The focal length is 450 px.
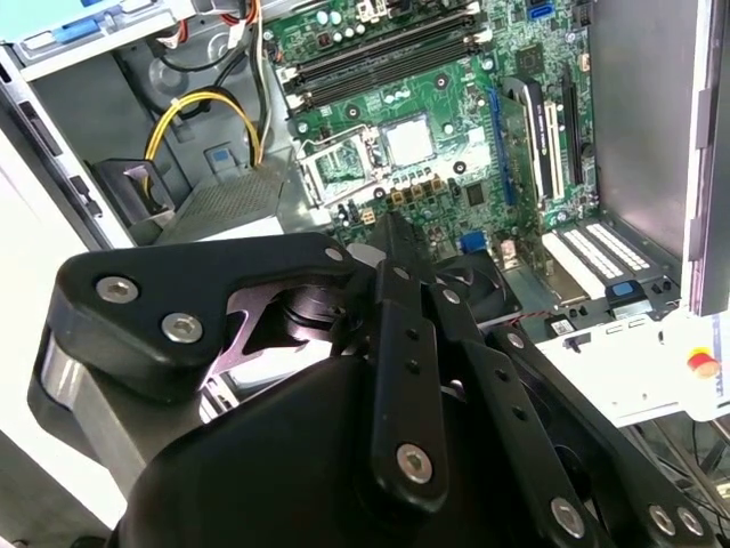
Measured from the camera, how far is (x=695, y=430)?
1951mm

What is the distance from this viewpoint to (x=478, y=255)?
378mm

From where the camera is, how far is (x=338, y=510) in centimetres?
6.2

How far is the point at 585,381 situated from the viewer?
1.813 feet

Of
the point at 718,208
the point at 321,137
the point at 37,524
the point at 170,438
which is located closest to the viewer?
the point at 170,438

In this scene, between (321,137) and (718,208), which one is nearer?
(718,208)

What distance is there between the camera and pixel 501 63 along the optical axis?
35.8cm

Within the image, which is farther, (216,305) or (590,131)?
(590,131)

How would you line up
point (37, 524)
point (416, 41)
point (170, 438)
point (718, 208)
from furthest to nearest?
point (37, 524)
point (416, 41)
point (718, 208)
point (170, 438)

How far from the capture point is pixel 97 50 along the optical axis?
204mm

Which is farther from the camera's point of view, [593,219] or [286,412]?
[593,219]

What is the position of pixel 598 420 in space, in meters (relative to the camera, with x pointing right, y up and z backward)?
(0.051, -0.033, -0.098)

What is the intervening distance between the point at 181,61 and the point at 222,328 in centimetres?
34.6

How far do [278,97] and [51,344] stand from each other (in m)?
0.330

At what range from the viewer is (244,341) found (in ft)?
0.353

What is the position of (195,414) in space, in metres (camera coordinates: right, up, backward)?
(-0.028, -0.024, -0.075)

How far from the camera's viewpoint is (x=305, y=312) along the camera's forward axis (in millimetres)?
116

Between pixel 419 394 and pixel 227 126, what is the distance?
357 mm

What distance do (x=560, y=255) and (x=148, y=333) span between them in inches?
15.38

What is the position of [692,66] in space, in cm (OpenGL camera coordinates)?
(18.5, 11.5, -25.1)

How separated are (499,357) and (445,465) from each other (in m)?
0.039

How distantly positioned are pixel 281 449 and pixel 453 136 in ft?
1.184

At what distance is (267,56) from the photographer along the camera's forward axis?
1.125 feet
